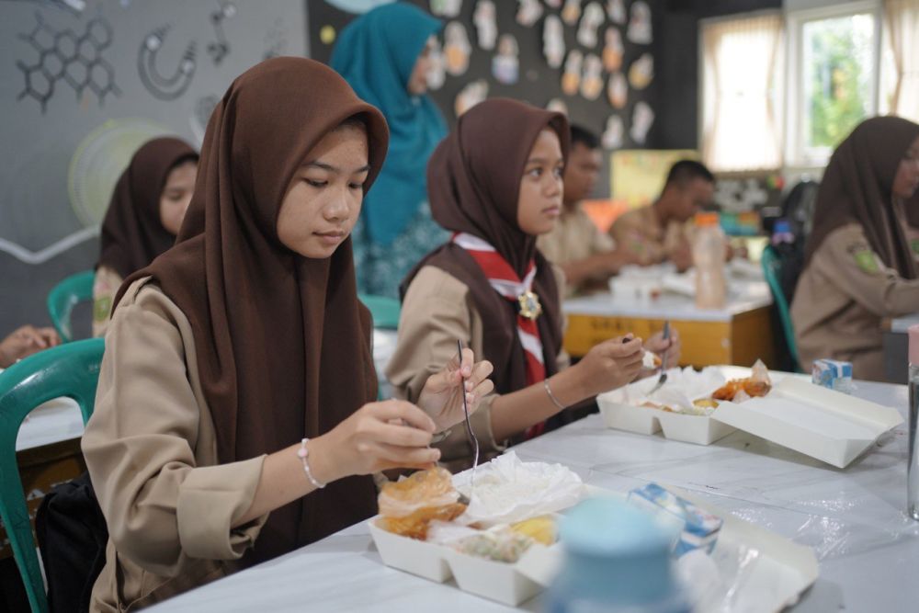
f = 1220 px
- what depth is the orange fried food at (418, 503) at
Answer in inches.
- About 50.7 inches
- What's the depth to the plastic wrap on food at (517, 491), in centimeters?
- About 132.7 centimeters
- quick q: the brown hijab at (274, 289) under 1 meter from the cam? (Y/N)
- N
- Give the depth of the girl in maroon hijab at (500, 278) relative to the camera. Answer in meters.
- About 1.981 meters
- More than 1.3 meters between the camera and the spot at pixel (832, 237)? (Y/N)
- Y
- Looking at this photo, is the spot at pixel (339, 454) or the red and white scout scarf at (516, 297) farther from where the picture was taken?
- The red and white scout scarf at (516, 297)
